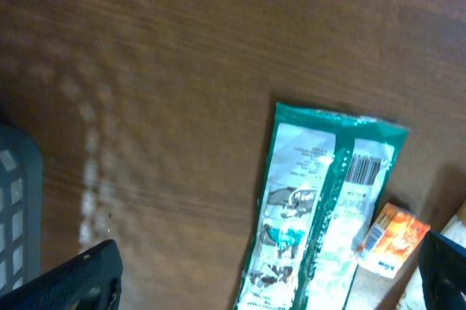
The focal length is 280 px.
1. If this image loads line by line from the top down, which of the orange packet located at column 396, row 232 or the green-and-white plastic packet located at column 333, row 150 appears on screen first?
the green-and-white plastic packet
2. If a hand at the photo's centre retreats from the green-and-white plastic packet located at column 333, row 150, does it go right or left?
left
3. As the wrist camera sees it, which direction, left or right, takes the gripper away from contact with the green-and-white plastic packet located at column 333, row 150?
left
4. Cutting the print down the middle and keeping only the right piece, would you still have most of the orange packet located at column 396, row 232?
yes
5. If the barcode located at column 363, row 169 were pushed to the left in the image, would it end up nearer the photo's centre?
yes
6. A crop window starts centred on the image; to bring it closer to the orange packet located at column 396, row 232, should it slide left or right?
right
